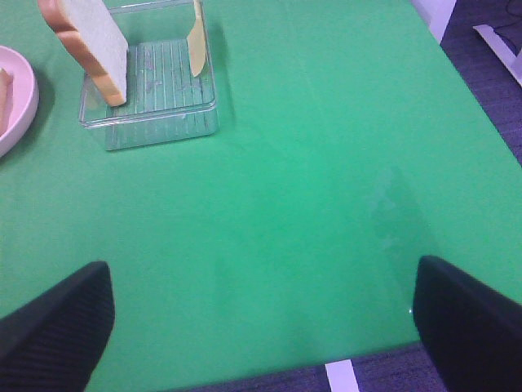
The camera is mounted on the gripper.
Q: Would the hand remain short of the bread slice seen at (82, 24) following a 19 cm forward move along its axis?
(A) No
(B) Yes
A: B
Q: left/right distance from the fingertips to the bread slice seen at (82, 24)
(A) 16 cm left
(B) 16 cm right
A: A
